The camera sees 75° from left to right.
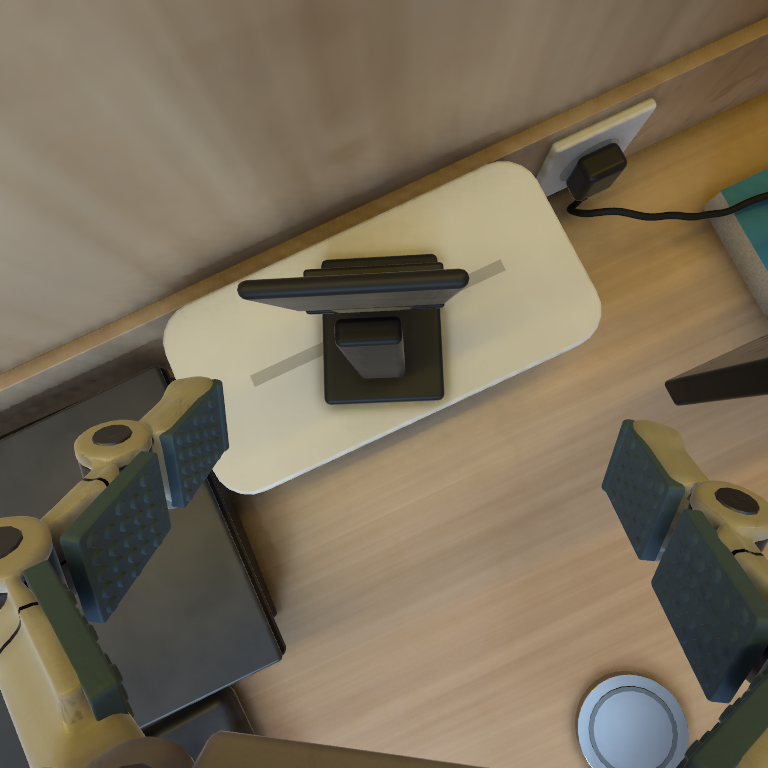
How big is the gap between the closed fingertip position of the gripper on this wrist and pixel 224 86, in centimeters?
17.4

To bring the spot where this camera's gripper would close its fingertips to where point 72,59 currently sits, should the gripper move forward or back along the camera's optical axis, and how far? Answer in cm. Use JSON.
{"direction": "forward", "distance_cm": 3.4}

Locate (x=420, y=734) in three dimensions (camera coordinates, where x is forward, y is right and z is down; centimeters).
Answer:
(42.8, 3.1, 29.9)

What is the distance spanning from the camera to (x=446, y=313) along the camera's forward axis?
324 mm

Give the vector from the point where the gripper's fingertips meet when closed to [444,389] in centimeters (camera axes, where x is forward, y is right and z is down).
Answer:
(18.0, 3.0, -1.0)

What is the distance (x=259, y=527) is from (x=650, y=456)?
15.65 inches

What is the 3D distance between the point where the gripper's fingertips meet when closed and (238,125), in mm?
183

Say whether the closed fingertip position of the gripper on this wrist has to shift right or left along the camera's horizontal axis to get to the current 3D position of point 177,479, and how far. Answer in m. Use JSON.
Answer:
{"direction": "left", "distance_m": 0.057}

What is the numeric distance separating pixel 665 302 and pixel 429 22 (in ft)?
1.12

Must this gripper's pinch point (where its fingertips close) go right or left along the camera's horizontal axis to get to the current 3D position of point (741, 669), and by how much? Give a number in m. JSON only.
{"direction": "right", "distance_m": 0.051}

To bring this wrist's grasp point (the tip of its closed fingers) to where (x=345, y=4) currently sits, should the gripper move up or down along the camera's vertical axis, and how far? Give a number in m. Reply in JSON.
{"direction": "up", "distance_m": 0.165}

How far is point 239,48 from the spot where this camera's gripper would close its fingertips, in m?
0.17

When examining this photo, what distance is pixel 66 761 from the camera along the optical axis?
6.1cm

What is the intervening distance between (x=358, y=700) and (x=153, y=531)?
0.41m

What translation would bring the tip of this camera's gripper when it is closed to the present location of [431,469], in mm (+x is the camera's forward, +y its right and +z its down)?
(312, 34, 64)

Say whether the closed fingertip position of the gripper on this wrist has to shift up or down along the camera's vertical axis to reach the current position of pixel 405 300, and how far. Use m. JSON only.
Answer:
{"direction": "up", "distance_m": 0.044}

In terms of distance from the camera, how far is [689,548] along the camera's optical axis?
9.7cm

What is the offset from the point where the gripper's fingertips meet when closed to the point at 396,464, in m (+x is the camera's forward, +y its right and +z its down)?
(0.315, 0.003, 0.060)

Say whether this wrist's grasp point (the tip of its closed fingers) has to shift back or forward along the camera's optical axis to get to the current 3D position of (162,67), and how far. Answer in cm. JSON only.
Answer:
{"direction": "forward", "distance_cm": 5.2}

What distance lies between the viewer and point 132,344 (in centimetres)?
38.5
